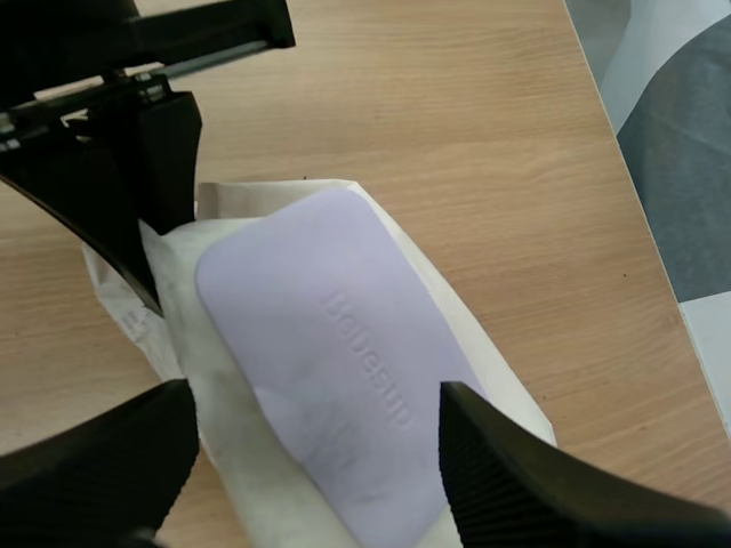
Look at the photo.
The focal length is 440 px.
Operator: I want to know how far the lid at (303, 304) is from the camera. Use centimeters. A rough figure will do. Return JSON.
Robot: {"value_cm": 15}
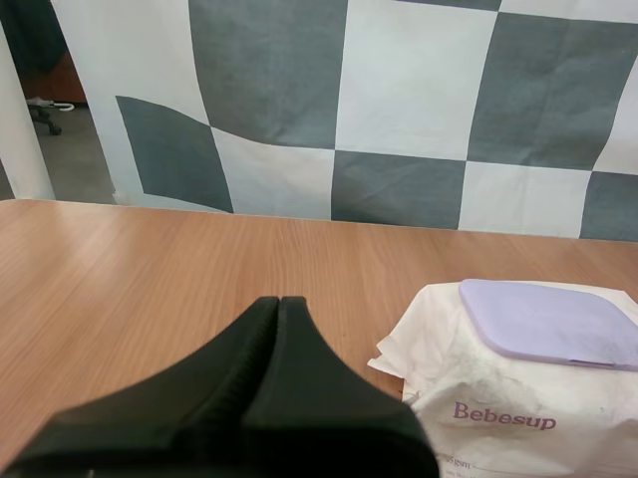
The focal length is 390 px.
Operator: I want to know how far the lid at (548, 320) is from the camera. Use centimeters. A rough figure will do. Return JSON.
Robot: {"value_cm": 22}
